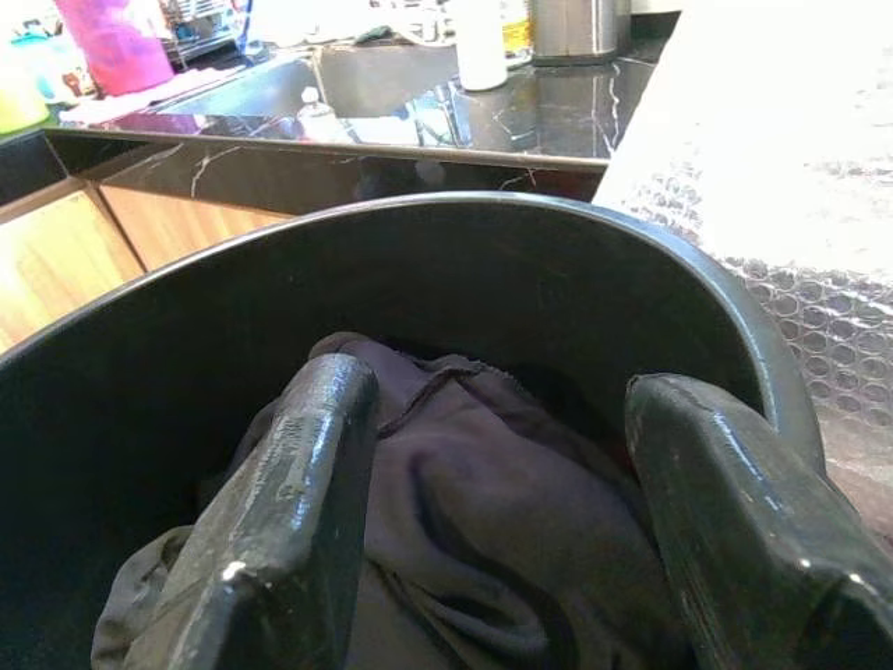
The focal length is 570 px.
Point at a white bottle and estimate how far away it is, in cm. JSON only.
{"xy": [484, 34], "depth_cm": 66.7}
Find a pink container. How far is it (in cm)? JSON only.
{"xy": [113, 34], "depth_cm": 110.9}
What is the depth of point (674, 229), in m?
0.240
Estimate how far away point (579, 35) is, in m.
0.687
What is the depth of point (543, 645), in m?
0.161
